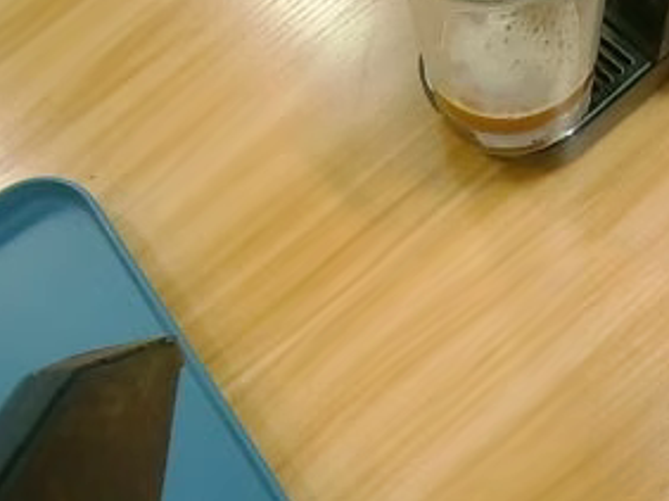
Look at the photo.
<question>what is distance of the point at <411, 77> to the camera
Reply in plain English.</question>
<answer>35.3 centimetres.</answer>
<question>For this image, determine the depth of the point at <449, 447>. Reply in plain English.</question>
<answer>The point at <449, 447> sits about 27.1 centimetres away.</answer>
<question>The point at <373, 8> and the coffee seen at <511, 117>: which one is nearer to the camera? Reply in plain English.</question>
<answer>Pretty sure it's the coffee seen at <511, 117>.</answer>
